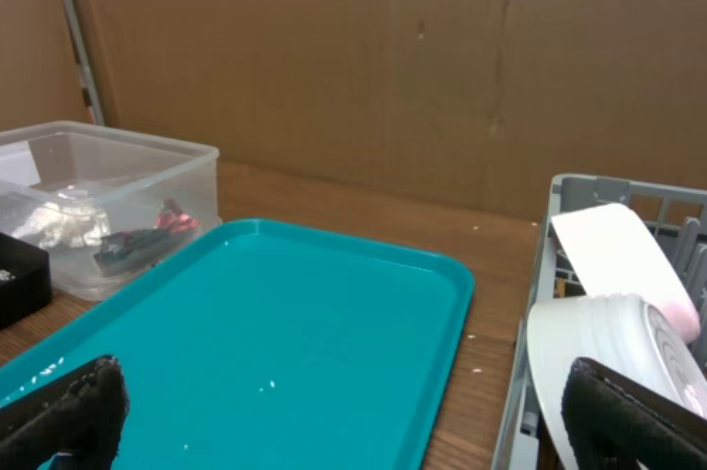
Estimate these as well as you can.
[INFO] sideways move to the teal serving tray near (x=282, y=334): 5.3 centimeters left.
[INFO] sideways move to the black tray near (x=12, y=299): 29.3 centimeters left.
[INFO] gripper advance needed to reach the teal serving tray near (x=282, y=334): 24.0 centimeters.
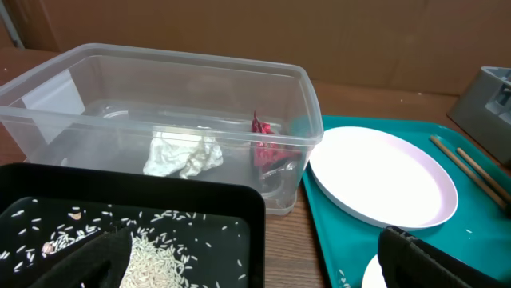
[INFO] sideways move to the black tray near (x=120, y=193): 14.2 centimeters left.
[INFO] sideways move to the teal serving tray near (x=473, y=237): 24.9 centimeters right.
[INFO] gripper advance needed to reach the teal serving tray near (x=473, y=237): 14.8 centimeters.
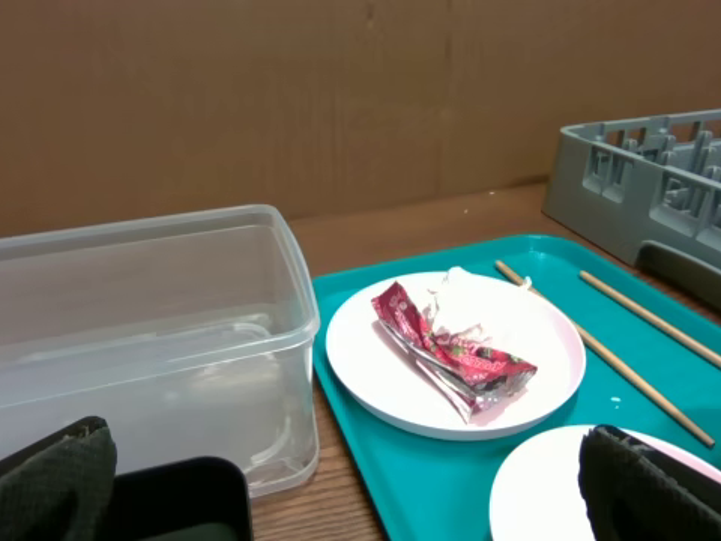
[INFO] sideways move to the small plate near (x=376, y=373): 1.9 centimeters right.
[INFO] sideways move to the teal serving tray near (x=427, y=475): 4.6 centimeters right.
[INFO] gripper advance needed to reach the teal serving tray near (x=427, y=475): 13.3 centimeters.
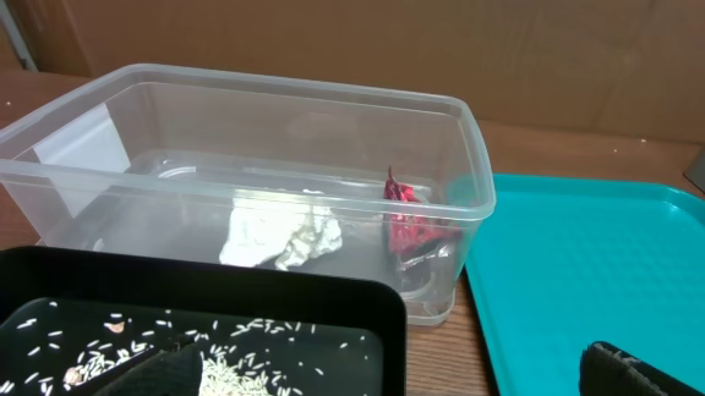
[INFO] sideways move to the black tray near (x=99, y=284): 19.8 centimeters left.
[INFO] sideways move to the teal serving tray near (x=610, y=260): 20.4 centimeters right.
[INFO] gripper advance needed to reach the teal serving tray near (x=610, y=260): 24.5 centimeters.
